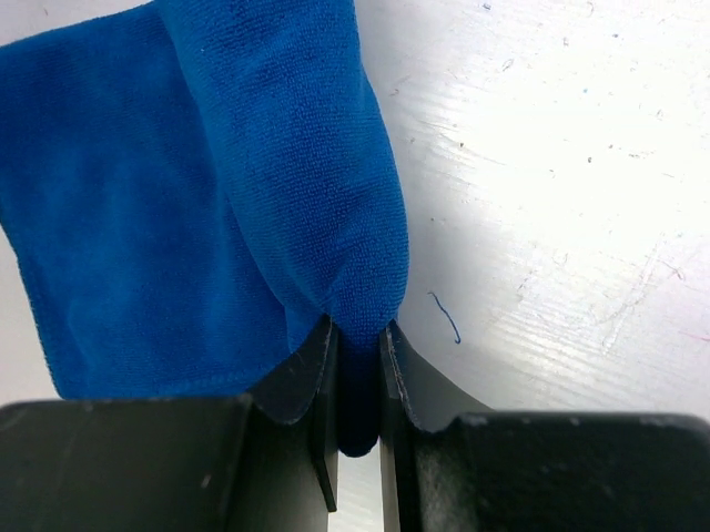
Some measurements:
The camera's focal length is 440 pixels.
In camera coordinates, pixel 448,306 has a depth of 17.5 cm.
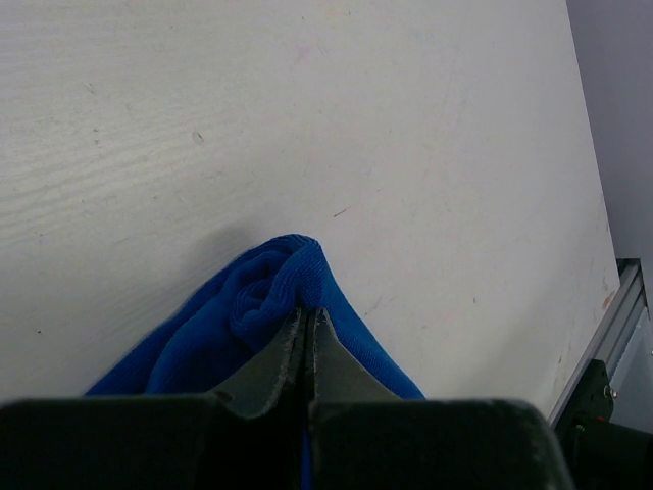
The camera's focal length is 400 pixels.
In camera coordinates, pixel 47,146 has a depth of 13.4 cm.
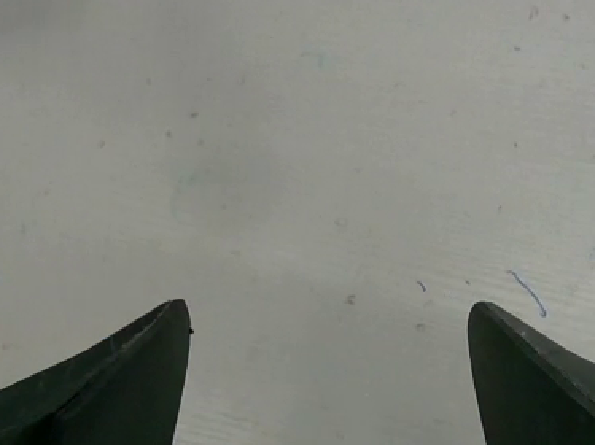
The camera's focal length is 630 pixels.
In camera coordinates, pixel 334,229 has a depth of 28.4 cm.
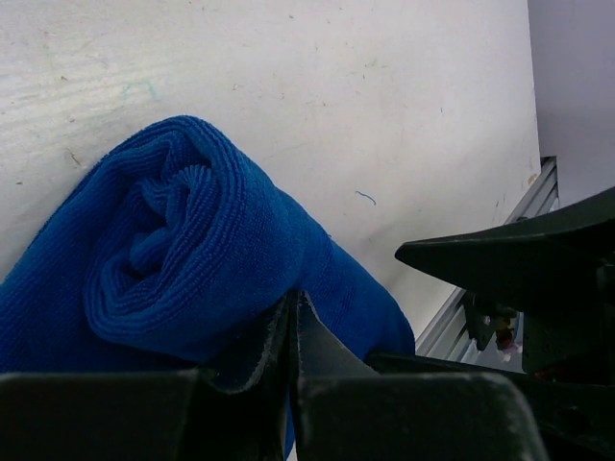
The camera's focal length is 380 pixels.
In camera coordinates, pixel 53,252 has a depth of 11.6 cm.
